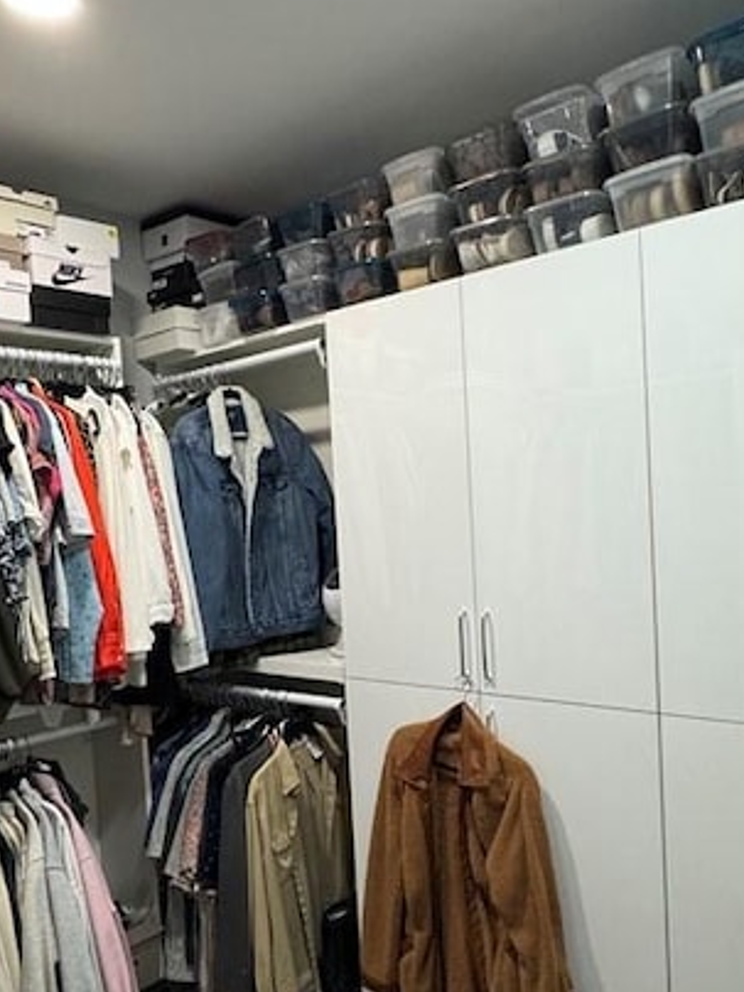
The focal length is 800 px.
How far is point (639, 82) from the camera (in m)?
1.72
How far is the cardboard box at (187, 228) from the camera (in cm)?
281.2
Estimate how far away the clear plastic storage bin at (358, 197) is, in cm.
225.8
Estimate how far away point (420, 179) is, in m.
2.12
